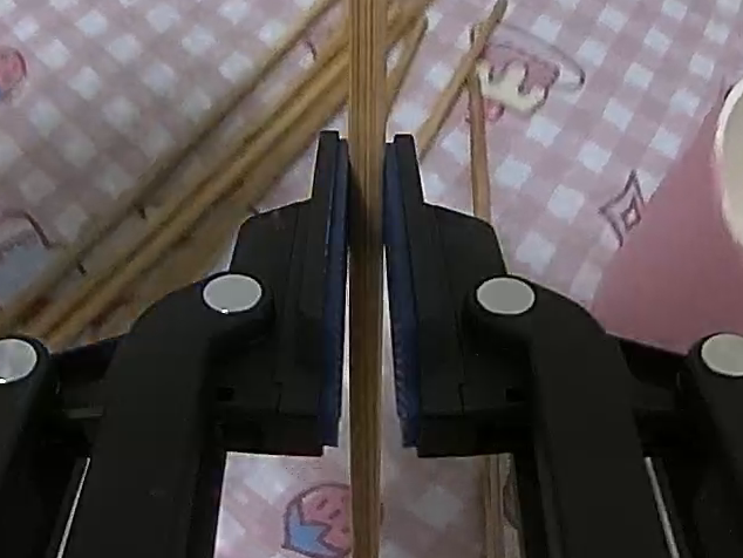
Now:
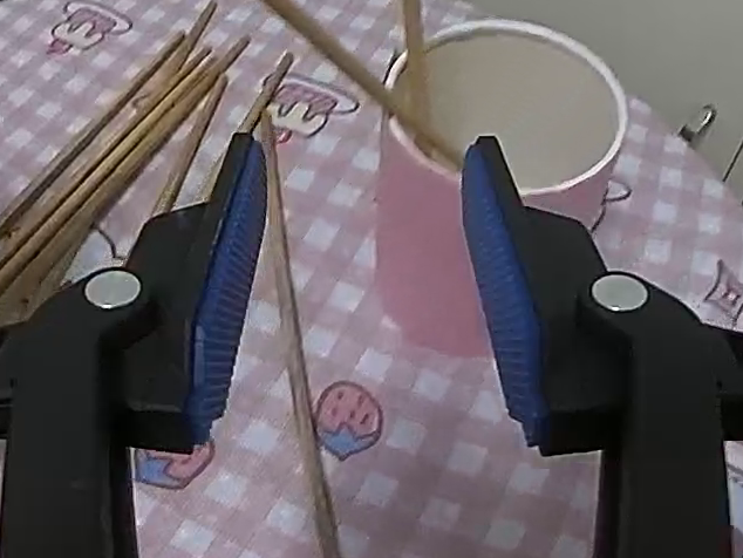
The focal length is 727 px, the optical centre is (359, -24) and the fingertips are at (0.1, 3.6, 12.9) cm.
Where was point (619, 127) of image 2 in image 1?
out of view
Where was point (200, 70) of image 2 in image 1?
[394, 10]
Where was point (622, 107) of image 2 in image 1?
out of view
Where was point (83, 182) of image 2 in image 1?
[244, 151]
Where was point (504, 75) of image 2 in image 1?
out of view
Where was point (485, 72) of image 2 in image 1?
out of view
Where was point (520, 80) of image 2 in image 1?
out of view
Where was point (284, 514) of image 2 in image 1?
out of view
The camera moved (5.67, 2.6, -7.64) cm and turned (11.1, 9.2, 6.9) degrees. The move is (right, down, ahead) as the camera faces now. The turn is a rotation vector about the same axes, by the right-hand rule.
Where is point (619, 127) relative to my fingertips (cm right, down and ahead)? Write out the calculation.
Match in image 1: out of view, so can't triangulate
Depth by eye ≈ 21.5 cm
Right of the camera ≈ 8.2 cm
Down from the camera ≈ 4.8 cm
From the fingertips = (right, down, depth) - fingertips = (8.2, 4.8, 21.5) - (0.1, 3.6, 12.9) = (8.1, 1.2, 8.6) cm
If I closed now, would that point be between the fingertips? no
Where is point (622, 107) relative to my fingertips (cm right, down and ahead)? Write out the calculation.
Match in image 1: out of view, so can't triangulate
Depth by eye ≈ 22.2 cm
Right of the camera ≈ 8.5 cm
Down from the camera ≈ 4.3 cm
From the fingertips = (right, down, depth) - fingertips = (8.5, 4.3, 22.2) - (0.1, 3.6, 12.9) = (8.4, 0.7, 9.3) cm
If I closed now, would that point be between the fingertips? no
